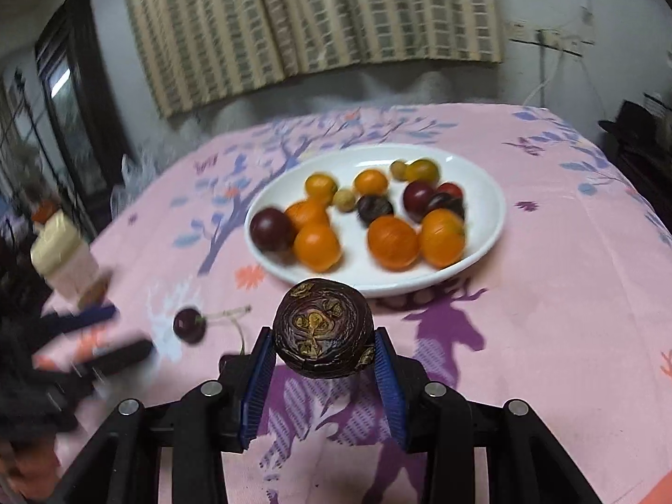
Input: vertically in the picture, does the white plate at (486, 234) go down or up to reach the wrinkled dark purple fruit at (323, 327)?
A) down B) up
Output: A)
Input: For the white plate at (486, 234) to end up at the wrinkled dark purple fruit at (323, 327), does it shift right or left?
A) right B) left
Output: B)
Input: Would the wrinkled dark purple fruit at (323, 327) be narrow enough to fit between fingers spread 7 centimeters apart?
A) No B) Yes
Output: B)
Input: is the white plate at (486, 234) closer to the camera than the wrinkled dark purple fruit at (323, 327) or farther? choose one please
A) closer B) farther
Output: B)
